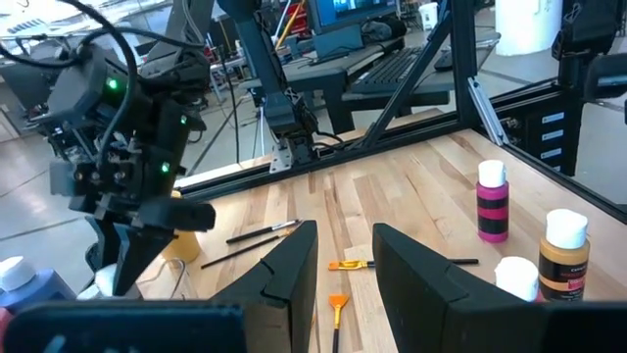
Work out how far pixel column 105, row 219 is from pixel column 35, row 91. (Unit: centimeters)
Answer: About 324 centimeters
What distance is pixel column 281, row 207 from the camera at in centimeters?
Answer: About 62 centimeters
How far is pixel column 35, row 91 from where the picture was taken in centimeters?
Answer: About 263 centimeters
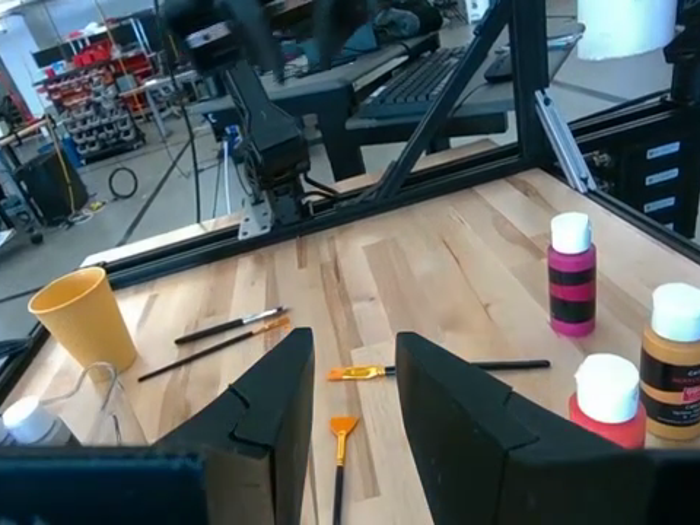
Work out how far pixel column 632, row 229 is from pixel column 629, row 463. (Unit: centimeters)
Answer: About 59 centimeters
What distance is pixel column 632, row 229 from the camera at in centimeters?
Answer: About 55 centimeters
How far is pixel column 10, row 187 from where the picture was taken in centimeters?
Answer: About 354 centimeters
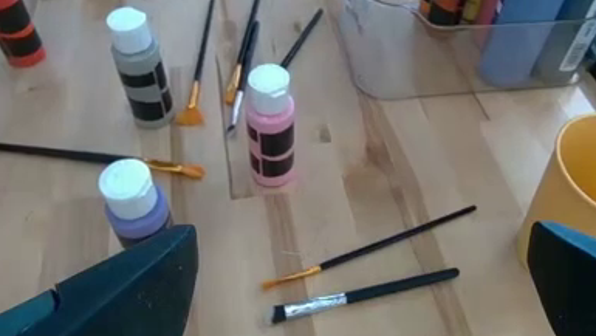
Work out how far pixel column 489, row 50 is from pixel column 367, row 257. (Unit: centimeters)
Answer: About 20 centimeters
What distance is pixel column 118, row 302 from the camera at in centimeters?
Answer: About 8 centimeters
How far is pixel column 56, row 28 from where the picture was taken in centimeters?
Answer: About 50 centimeters
